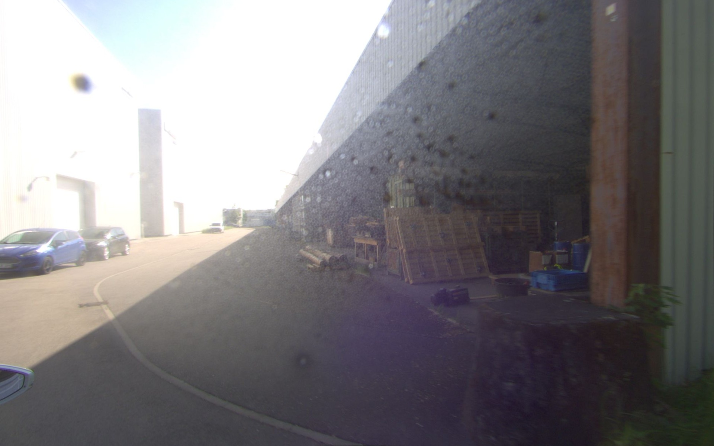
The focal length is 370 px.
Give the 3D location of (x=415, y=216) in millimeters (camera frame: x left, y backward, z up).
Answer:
(-1334, -8348, 296)

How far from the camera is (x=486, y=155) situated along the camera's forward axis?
64.0 ft

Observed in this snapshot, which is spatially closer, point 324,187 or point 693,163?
point 693,163

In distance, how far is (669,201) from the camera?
2.78 m

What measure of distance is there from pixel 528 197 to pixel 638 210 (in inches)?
393

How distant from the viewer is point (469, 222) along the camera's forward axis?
8.54 meters

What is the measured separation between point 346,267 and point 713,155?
8.71 m

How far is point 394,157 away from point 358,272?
13.9 m

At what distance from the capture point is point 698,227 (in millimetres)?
2883

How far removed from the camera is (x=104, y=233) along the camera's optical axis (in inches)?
752

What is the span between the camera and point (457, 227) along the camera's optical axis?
8.67 m

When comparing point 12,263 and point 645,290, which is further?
point 12,263

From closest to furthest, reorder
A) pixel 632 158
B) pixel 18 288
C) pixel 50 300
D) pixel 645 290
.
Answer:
pixel 645 290, pixel 632 158, pixel 50 300, pixel 18 288

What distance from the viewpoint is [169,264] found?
14.2m

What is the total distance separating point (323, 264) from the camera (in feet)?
34.5

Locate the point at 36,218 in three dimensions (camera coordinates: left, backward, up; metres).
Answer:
(16.84, -19.14, 0.55)

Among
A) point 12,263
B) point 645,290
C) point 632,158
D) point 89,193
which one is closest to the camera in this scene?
point 645,290

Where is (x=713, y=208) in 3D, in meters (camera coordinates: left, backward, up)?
(-2.86, -2.94, 0.17)

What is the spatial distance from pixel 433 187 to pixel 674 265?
8687mm

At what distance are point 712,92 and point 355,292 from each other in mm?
5775

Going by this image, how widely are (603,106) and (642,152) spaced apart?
1.52 feet

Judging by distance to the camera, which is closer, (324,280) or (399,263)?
(399,263)

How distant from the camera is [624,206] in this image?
2711mm
